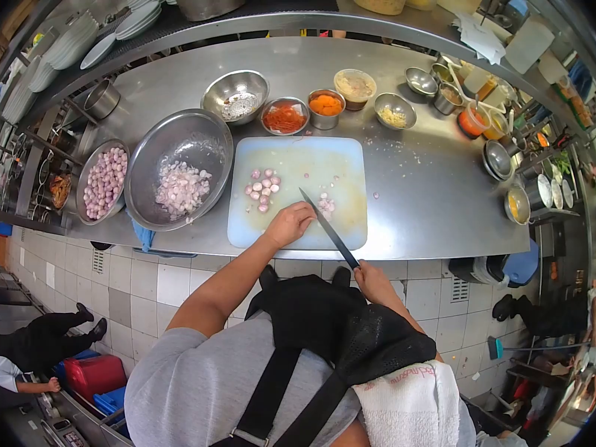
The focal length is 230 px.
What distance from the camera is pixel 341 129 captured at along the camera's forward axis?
718mm

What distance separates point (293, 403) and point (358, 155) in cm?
64.4

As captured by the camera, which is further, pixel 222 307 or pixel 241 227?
pixel 241 227

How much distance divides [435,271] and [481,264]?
1.473ft

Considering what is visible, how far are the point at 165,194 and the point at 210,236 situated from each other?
0.689 feet

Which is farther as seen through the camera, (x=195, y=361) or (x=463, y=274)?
(x=463, y=274)

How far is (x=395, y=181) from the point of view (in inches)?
26.52

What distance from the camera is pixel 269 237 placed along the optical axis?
0.541 m

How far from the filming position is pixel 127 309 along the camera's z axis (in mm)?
1374

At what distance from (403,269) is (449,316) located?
23.40 inches

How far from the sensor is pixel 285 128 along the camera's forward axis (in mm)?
684

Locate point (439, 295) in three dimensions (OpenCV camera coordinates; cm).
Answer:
(103.9, 53.5, 140.0)

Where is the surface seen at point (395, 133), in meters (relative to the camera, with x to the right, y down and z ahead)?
(0.344, -0.315, 0.712)

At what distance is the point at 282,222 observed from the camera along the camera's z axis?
1.781ft

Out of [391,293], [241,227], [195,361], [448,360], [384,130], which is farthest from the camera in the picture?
[448,360]

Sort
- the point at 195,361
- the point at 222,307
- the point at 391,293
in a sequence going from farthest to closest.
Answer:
the point at 391,293 → the point at 222,307 → the point at 195,361

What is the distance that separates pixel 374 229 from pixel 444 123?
0.573 meters

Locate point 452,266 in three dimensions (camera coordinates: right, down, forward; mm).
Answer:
(1161, 328, 1426)

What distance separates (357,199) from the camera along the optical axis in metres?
0.633

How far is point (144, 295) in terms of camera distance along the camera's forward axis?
1.405 m

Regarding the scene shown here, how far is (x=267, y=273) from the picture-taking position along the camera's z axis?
141.3 centimetres

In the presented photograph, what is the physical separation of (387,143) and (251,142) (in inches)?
17.48

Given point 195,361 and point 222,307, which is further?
point 222,307
